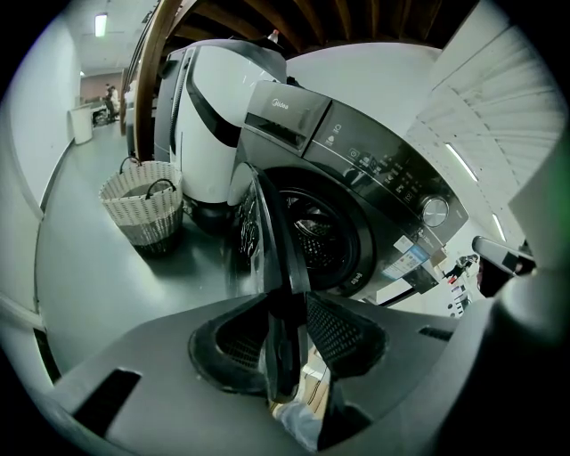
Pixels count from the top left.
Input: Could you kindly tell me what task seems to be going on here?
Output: It looks like a laundry task, with the gripper close to the washing machine's open door.
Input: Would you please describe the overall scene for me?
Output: A dark front-loading washing machine stands with its round door open, next to a tall white and black object and a two-tone woven basket on a smooth floor. A corridor stretches away on the left, with ceiling lights overhead. The black gripper fingers are in the foreground, and the wide-angle lens makes everything look curved.
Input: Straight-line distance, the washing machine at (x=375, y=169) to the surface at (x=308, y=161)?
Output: 13.3 centimeters.
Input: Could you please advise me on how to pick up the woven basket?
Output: Grip it by its dark looped handles and lift it gently, keeping it upright.
